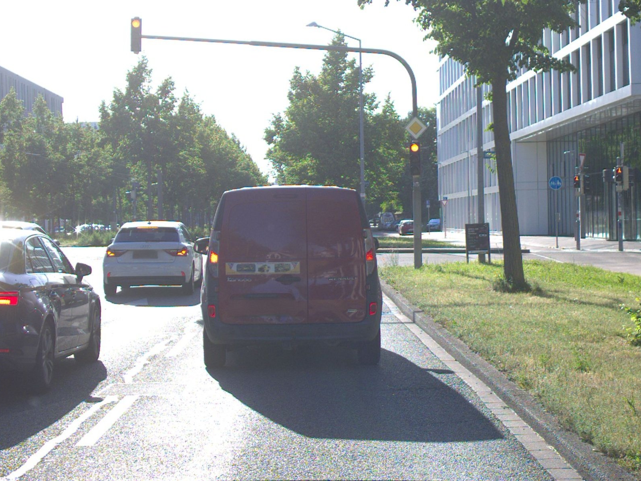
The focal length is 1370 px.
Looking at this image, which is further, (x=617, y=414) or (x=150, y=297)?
(x=150, y=297)

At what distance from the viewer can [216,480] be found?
25.9 ft

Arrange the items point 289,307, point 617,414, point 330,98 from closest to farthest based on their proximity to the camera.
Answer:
point 617,414 < point 289,307 < point 330,98

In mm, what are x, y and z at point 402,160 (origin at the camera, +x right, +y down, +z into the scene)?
(4707, -4558, 78606)

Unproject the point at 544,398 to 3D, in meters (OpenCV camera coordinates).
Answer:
(1.69, 1.18, 10.35)

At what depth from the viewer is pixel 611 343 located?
1495cm

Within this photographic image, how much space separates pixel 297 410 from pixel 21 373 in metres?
2.18

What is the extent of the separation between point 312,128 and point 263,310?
65551 mm

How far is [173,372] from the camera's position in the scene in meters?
13.5

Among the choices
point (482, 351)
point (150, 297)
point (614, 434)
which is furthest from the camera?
point (150, 297)

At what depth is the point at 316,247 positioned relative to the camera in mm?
12894

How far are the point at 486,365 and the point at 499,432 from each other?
3444 mm

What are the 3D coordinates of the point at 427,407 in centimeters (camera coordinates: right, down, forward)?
(84, 131, 1087)

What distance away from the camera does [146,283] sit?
26.0 metres

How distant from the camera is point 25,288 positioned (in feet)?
36.4

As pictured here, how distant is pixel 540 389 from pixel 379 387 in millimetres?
1705

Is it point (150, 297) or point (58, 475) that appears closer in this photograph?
point (58, 475)

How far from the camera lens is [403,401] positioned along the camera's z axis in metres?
11.1

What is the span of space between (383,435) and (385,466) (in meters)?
1.16

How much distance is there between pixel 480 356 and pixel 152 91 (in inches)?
2630

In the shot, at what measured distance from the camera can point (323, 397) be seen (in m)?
11.3

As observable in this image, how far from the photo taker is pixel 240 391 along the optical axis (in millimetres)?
12030

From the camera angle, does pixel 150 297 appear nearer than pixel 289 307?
No
